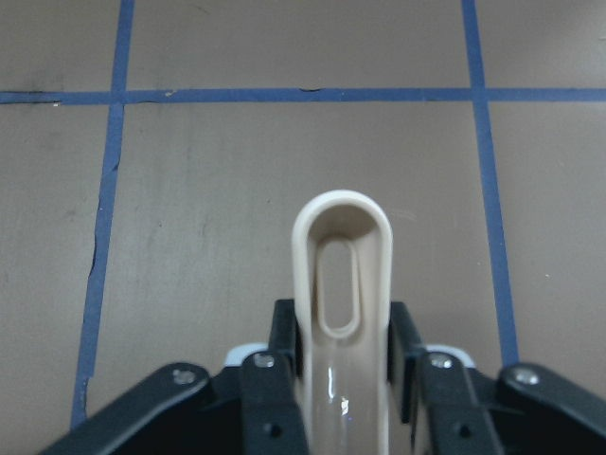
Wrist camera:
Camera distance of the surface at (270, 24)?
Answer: roughly 12.0 in
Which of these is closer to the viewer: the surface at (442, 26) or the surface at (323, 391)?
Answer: the surface at (323, 391)
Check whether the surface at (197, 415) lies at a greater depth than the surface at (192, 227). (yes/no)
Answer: no
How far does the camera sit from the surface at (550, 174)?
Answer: roughly 10.6 in
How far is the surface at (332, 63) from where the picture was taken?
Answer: roughly 11.6 in
